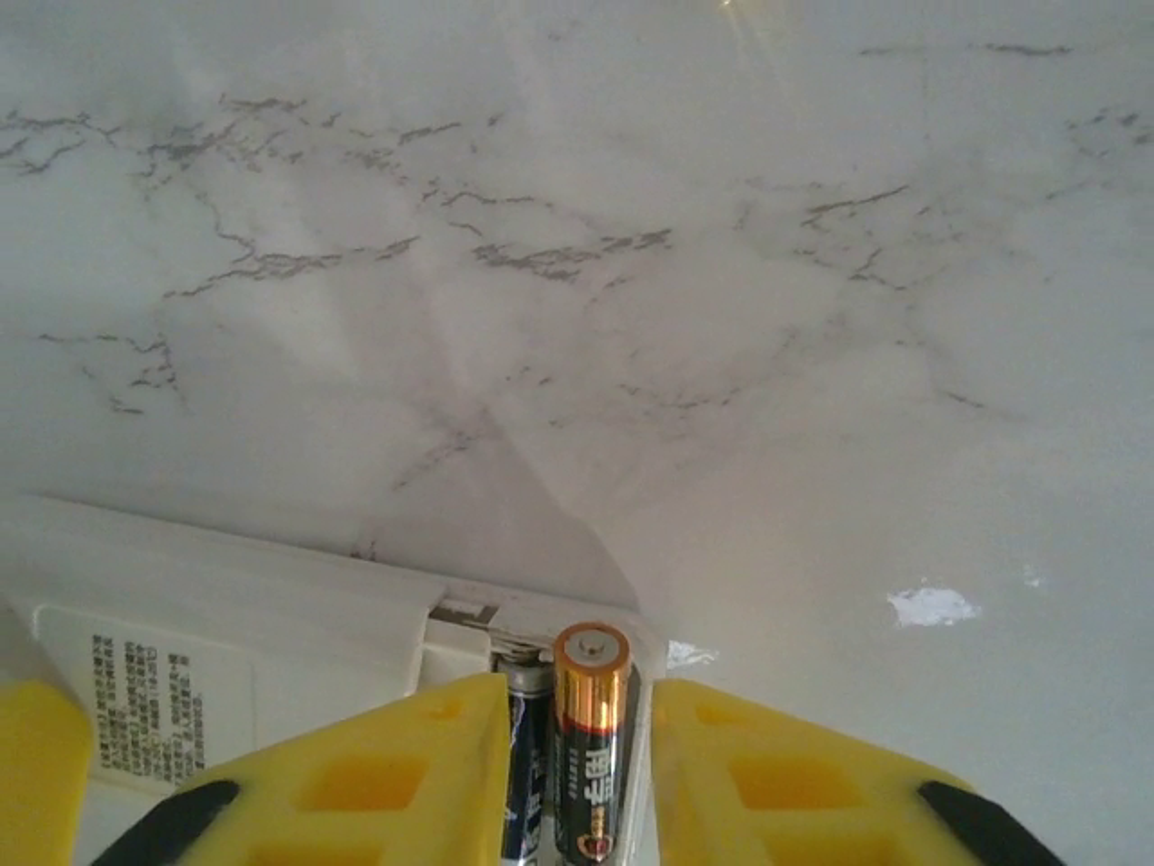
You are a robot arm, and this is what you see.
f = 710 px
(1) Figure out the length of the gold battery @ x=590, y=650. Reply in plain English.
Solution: close to 1.4 centimeters
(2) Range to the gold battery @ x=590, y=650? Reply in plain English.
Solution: Looks like 9.8 centimeters.
